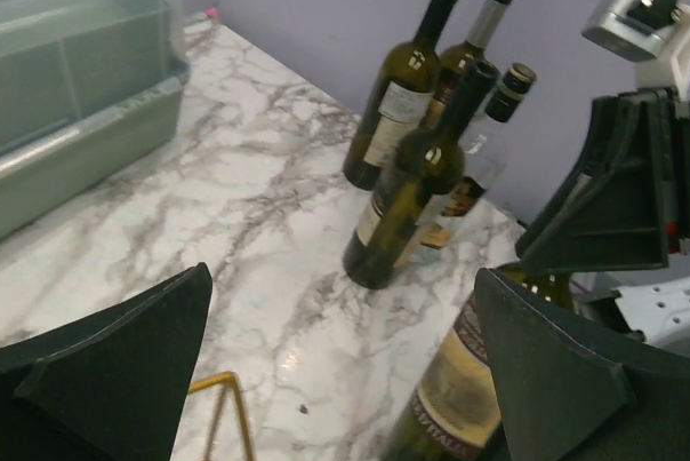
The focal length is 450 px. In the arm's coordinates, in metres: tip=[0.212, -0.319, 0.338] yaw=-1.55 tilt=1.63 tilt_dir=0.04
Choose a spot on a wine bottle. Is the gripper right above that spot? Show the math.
Wine bottle: at (446, 444)
Spot straight below the gripper: below the picture
Gap right in the picture ≈ 0.130 m
Gap up in the picture ≈ 0.013 m
Picture right, in the arm's axes = (cos(yaw), sin(yaw)) = (cos(-1.55), sin(-1.55)) = (0.021, -1.000)
Picture up, in the arm's axes = (-sin(yaw), cos(yaw)) = (1.000, 0.021)
Move = gap right · picture right + gap up · picture up = 0.130 · (0.021, -1.000) + 0.013 · (1.000, 0.021) = (0.016, -0.130) m
Goal = tip + move = (0.212, -0.319) + (0.016, -0.130) = (0.228, -0.449) m
Length of the move = √(0.016² + (-0.130)²) = 0.131 m
Lined up (within 0.02 m)? 0.131 ≥ 0.02, so no
